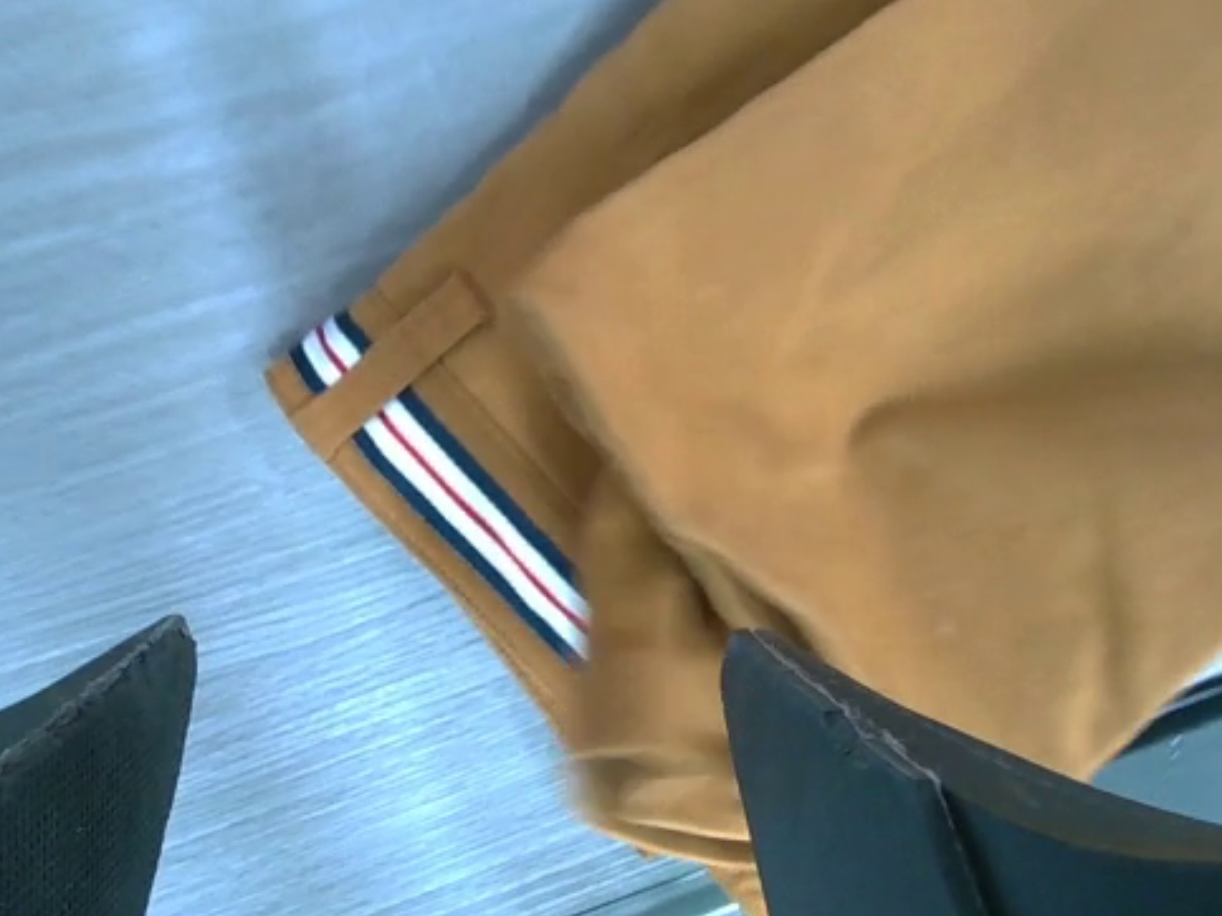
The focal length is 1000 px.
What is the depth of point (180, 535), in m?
0.27
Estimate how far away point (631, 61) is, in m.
0.23
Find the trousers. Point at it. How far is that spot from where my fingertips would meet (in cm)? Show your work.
Where the fingertips would meet: at (465, 643), depth: about 14.9 cm
Trousers: at (866, 327), depth: about 23.8 cm
Forward = object depth - fingertip depth = 23.8 - 14.9 = 8.9 cm
Right of the fingertips: about 9.4 cm
Down from the fingertips: about -6.5 cm
Total distance = sqrt(forward^2 + right^2 + down^2) = sqrt(8.9^2 + 9.4^2 + (-6.5)^2) = 14.5 cm
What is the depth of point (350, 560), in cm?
27.8
